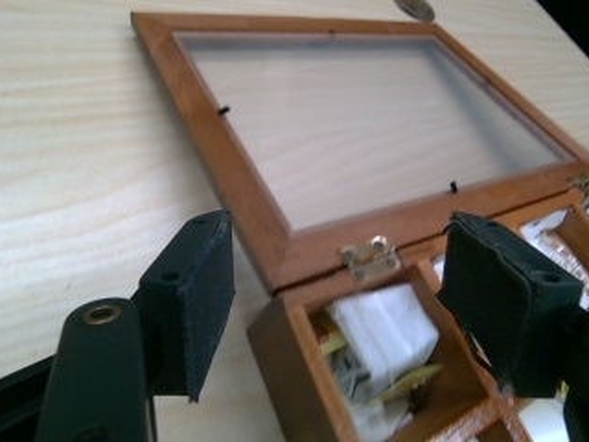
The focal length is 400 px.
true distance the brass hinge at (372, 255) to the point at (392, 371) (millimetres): 44
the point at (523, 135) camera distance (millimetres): 338
